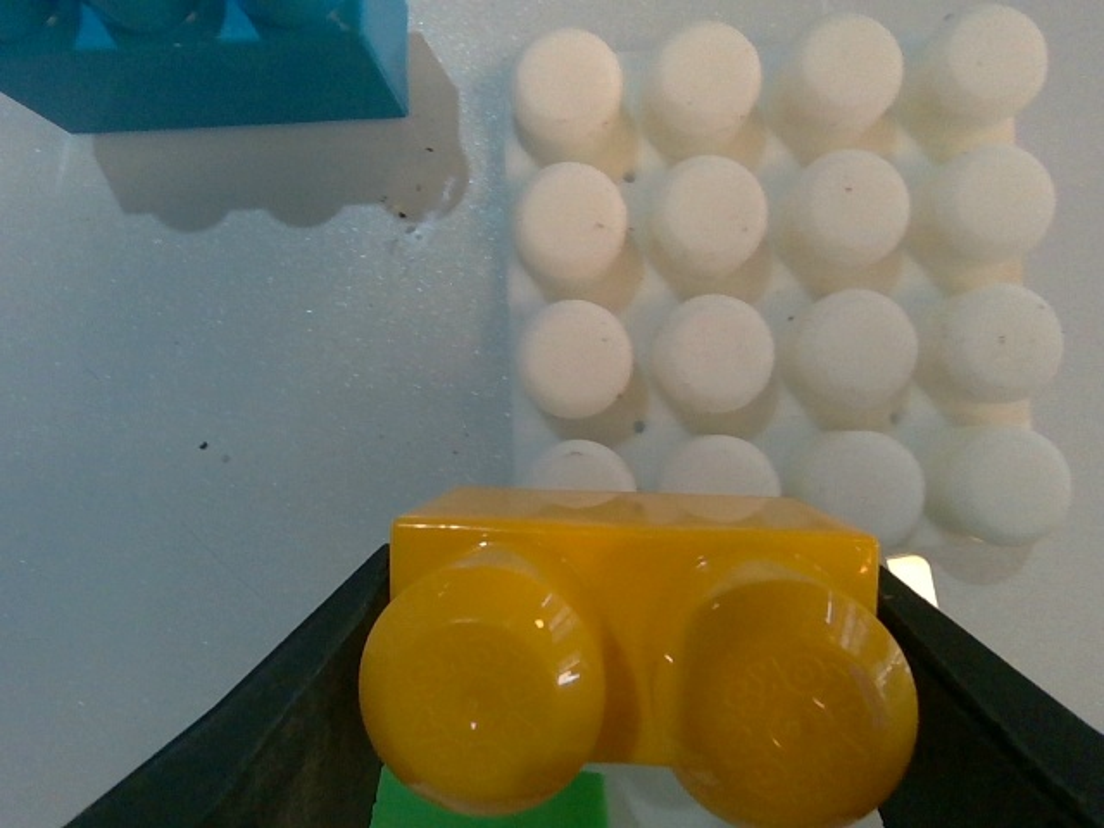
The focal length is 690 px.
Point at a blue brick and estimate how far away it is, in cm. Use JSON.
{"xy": [225, 68], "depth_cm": 15.3}
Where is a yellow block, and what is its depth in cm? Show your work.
Pixel: (696, 633)
Endpoints: (367, 647), (906, 666)
Size in pixels = √((906 − 367)² + (666 − 647)²) = 539 px
Physical size ≈ 5.5 cm
Distance = focal length × physical size ÷ size in pixels = 690 × 5.5 ÷ 539 = 7.0 cm
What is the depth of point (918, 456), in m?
0.156
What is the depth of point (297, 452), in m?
0.181
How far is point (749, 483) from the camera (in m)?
0.149
